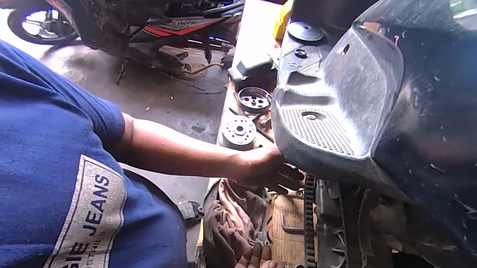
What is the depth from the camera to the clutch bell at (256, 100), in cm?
78.3
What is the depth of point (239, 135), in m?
0.663
